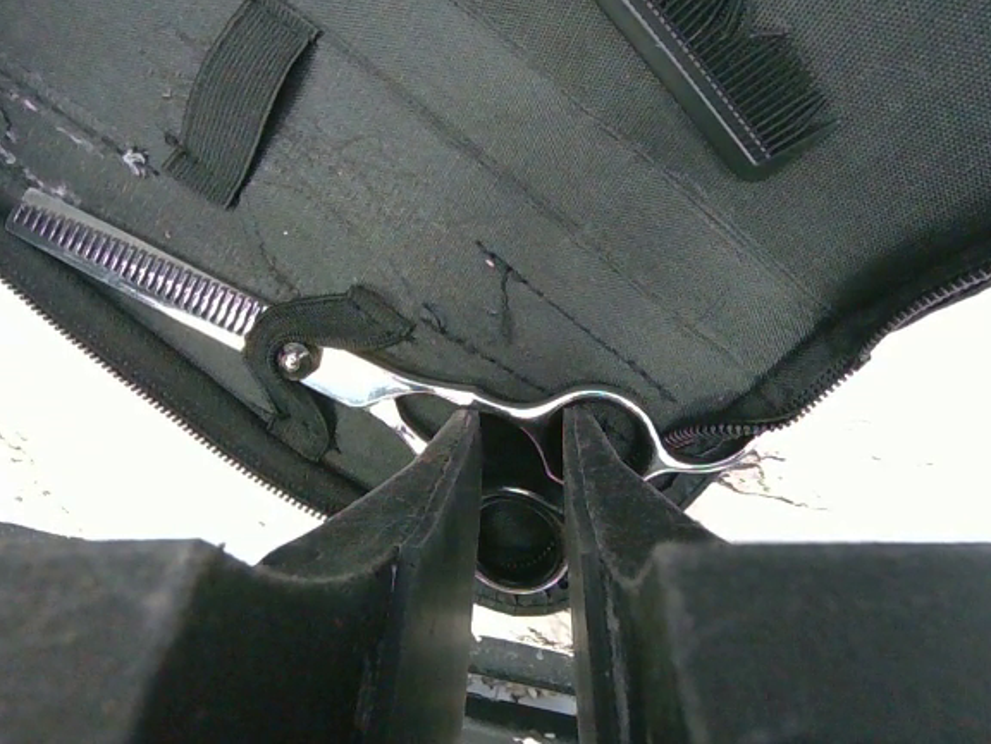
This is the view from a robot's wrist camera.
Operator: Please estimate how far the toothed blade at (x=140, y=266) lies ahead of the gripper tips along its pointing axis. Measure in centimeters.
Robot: 2.8 cm
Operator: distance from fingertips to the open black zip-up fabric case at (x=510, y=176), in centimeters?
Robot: 5.3 cm
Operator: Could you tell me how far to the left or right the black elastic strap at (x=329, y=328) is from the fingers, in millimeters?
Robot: Left by 42 mm
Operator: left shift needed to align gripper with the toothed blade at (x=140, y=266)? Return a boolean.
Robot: True
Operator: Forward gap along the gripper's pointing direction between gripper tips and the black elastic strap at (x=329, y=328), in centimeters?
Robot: 1.6 cm
